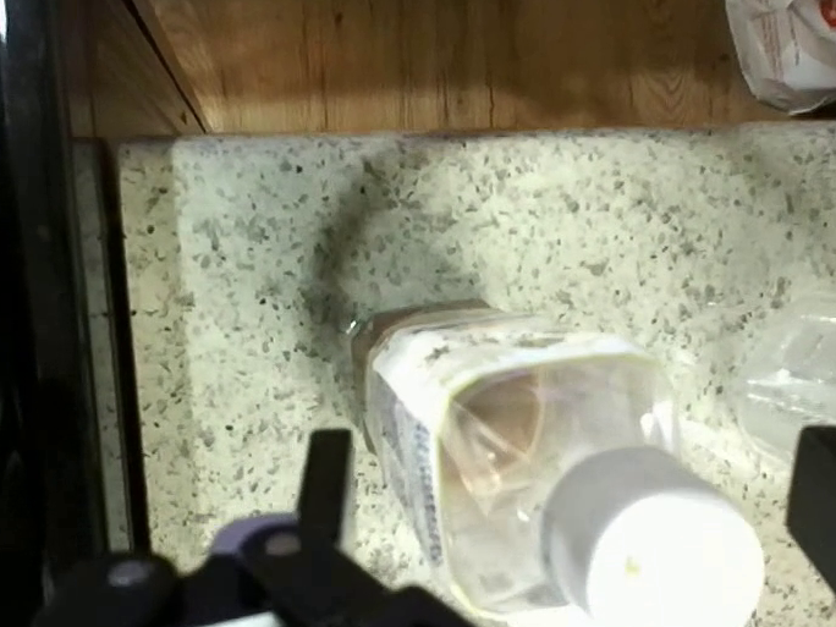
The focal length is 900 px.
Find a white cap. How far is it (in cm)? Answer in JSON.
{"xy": [650, 542], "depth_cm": 13.9}
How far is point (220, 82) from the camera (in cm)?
109.3
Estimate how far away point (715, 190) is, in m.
0.354
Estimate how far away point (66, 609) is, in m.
0.104
